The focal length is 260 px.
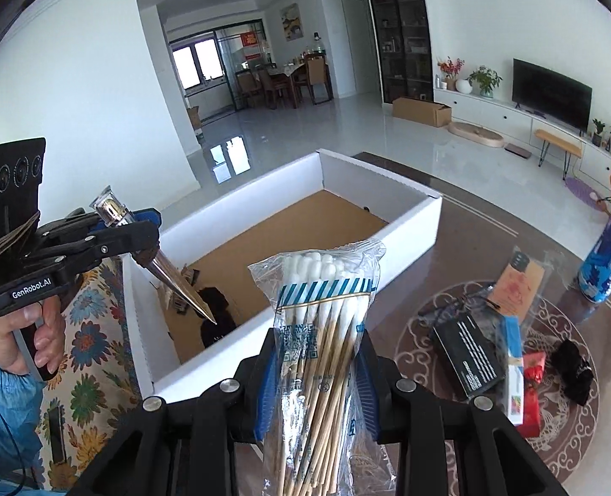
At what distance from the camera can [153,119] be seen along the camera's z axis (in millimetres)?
1619

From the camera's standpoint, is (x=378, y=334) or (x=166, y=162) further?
(x=166, y=162)

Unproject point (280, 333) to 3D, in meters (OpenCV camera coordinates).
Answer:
(-0.011, 0.037, 0.109)

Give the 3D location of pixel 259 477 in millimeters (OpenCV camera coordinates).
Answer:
(-62, 287, 228)

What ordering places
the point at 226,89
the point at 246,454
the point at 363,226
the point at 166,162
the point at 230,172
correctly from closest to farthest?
the point at 246,454 < the point at 363,226 < the point at 166,162 < the point at 230,172 < the point at 226,89

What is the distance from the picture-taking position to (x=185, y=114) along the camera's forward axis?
282.8cm

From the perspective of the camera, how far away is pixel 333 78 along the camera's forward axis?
382.2 centimetres

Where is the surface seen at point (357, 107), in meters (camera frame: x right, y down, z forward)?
(0.751, -2.118, 3.423)

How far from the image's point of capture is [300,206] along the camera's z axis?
0.605 meters

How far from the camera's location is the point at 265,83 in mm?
3994

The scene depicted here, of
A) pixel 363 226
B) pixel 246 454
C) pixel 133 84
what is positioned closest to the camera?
pixel 246 454

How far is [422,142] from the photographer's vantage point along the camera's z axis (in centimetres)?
217.4

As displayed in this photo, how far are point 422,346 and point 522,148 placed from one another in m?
2.809

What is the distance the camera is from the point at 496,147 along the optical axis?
1.912 meters

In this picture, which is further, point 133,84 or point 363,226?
point 133,84

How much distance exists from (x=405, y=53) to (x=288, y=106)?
2.332m

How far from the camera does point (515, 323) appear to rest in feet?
0.799

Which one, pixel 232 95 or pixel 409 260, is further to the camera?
pixel 232 95

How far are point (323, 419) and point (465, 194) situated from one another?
630 mm

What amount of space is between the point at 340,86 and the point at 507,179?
349.2 cm

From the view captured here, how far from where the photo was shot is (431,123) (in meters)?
2.389

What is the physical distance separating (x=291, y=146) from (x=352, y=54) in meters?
2.810

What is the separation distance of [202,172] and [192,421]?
2921mm
